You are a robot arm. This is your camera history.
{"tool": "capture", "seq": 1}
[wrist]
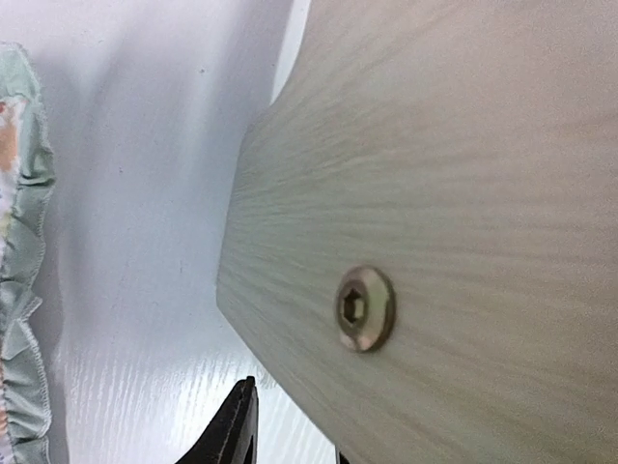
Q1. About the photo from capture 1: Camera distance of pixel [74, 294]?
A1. 112 millimetres.

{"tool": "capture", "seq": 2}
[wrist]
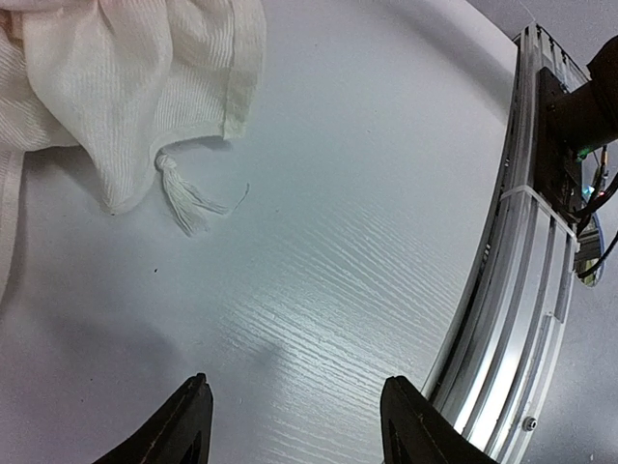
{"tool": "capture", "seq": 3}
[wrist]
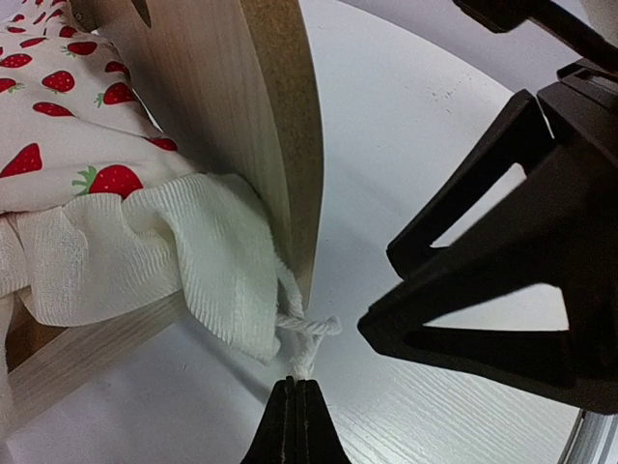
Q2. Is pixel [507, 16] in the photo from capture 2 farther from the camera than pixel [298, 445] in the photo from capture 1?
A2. Yes.

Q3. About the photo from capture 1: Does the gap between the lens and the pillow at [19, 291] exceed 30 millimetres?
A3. Yes.

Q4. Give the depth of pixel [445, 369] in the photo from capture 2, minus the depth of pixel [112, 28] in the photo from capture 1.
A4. 66 millimetres.

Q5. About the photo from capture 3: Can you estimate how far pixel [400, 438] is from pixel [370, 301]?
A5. 94 millimetres.

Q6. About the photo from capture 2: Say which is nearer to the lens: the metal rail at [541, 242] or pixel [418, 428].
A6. Pixel [418, 428].

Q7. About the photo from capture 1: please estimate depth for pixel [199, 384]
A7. 129 millimetres.

